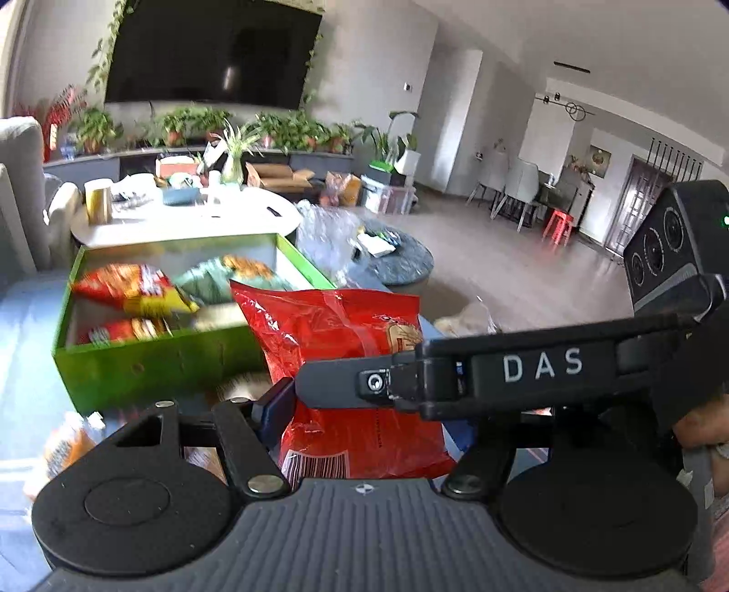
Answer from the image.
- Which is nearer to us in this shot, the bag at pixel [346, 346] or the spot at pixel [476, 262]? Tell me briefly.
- Looks like the bag at pixel [346, 346].
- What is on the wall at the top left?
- It is a large dark screen that looks like a TV.
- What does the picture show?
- A black gripper is at a shiny red package, with a green-sided box of colorful packets behind it in a bright room with plants and a large dark screen.
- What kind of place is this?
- It is a bright, open indoor room with pale walls and a smooth greyish floor.
